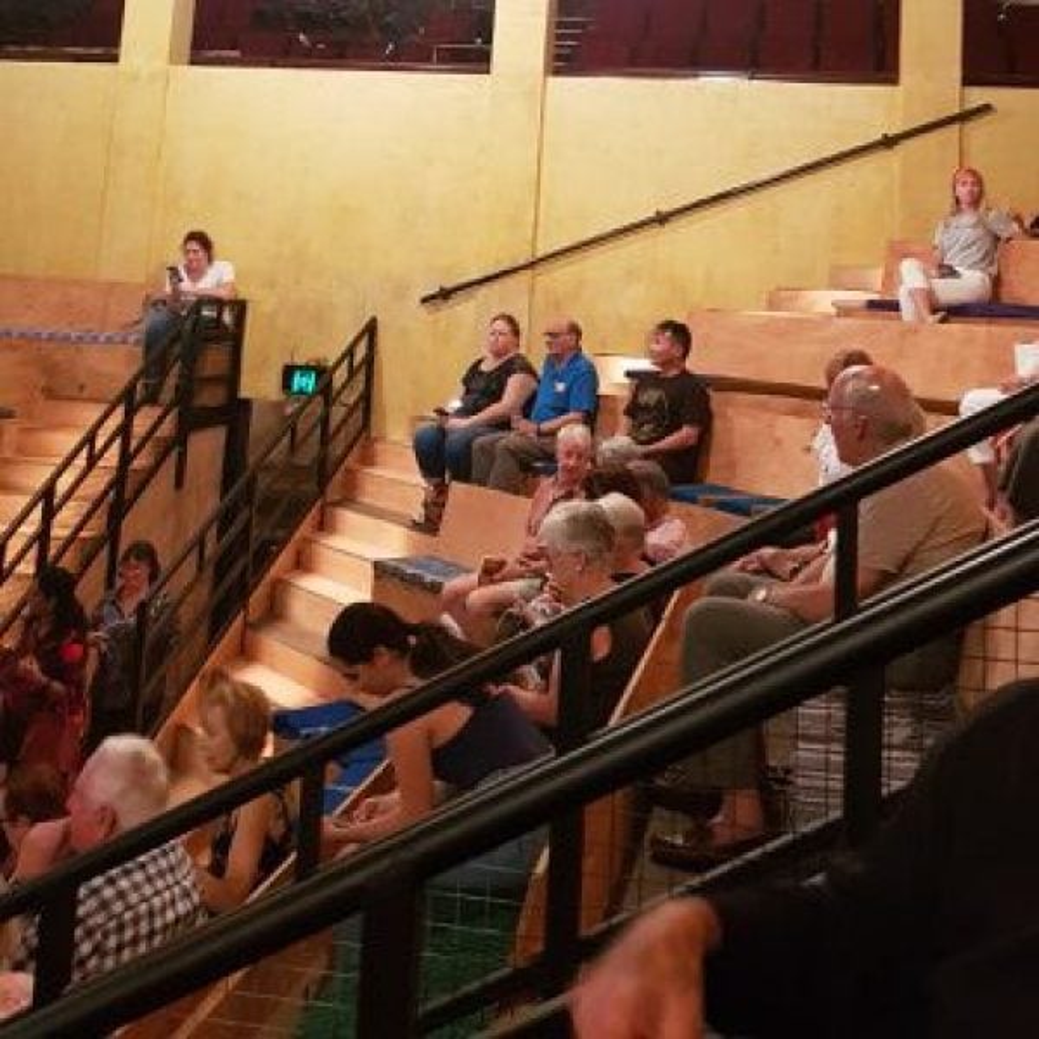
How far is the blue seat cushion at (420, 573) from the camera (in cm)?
531.6
